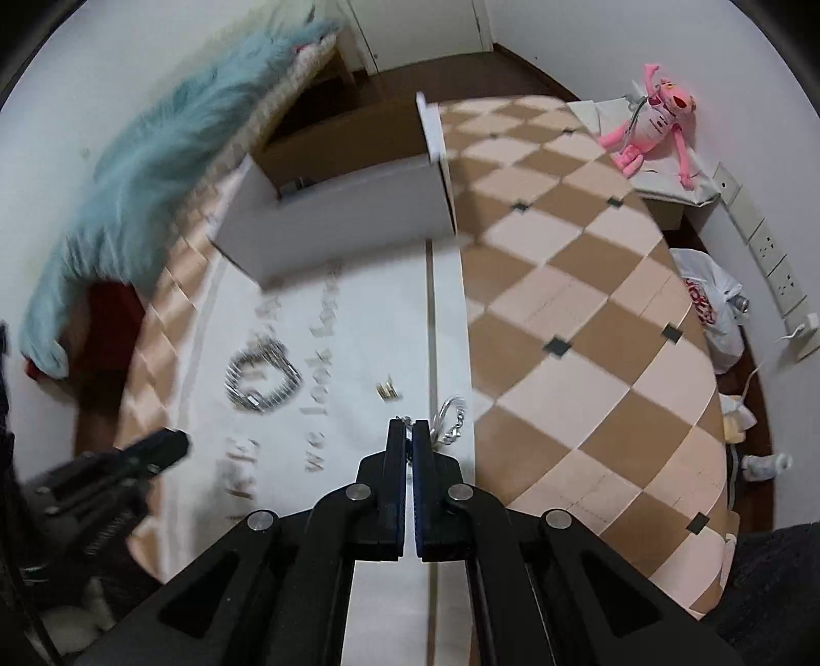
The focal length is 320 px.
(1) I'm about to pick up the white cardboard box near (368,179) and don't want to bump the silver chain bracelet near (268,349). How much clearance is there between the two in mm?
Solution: ~52 mm.
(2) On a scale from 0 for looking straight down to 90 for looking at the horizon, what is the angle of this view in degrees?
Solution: ~30°.
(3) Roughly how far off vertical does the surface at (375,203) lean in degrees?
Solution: ~1°.
